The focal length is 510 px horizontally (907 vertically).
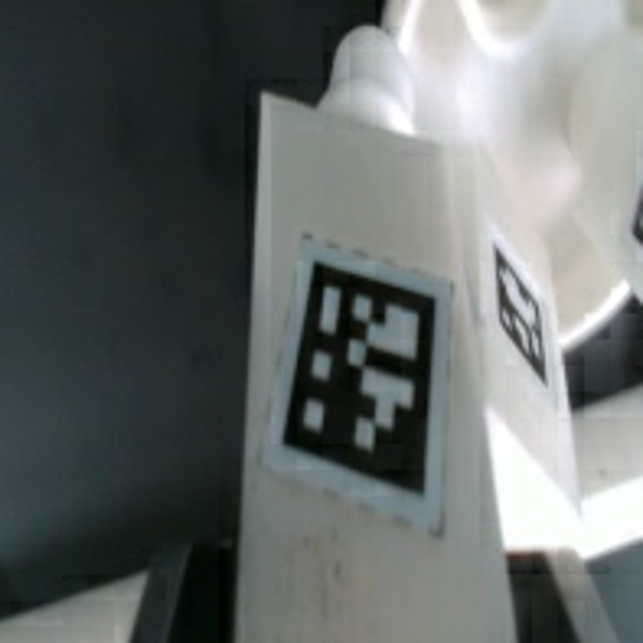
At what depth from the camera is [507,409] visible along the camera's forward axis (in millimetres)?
124

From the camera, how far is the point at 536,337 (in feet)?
0.494

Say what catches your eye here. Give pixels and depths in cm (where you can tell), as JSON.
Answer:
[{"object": "leg", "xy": [357, 373]}, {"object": "seat", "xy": [563, 79], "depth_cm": 18.3}]

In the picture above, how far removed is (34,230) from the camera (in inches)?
8.12

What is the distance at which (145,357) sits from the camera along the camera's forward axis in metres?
0.225

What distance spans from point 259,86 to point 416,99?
0.187 feet

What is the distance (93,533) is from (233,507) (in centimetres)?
7.0

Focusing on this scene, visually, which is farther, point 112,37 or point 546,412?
point 112,37

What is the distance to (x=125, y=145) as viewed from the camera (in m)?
0.196

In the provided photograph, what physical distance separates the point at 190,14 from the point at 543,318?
0.131 m

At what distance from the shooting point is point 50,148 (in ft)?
0.643

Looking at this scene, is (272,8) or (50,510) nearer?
(272,8)

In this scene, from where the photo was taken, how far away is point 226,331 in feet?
0.727

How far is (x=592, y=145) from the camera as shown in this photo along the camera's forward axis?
0.167m

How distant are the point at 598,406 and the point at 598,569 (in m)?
0.063

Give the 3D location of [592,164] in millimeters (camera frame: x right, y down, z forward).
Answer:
(88, -29, 166)

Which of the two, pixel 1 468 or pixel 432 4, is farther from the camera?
pixel 1 468

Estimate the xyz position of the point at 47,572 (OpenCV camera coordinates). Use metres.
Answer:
(-0.138, 0.071, 0.263)
